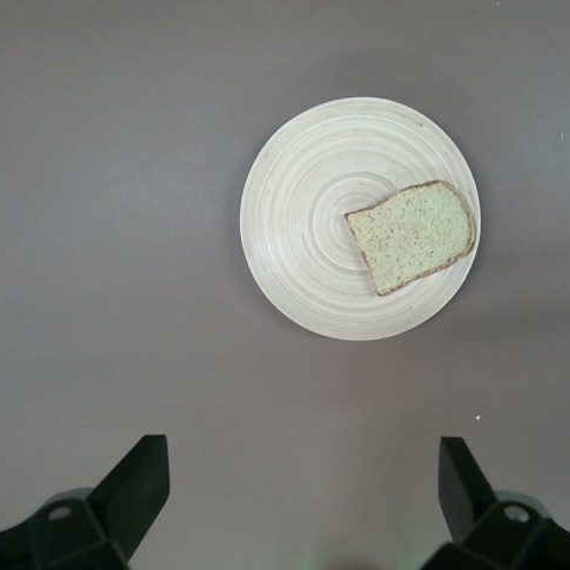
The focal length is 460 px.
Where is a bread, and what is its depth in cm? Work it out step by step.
Location: (412, 234)
Endpoints: (362, 256), (469, 208)
Size in pixels = sqrt((469 - 362)**2 + (256 - 208)**2) = 117 px
Actual size ~ 14.3 cm
Distance = focal length * actual size / size in pixels = 460 * 14.3 / 117 = 56.2 cm
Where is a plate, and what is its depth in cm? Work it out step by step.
Location: (346, 153)
Endpoints: (360, 97), (360, 340)
Size in pixels = 340 - 97 = 243 px
Actual size ~ 30.3 cm
Distance = focal length * actual size / size in pixels = 460 * 30.3 / 243 = 57.4 cm
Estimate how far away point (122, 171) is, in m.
0.619
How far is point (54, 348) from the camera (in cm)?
66.6
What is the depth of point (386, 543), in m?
0.692
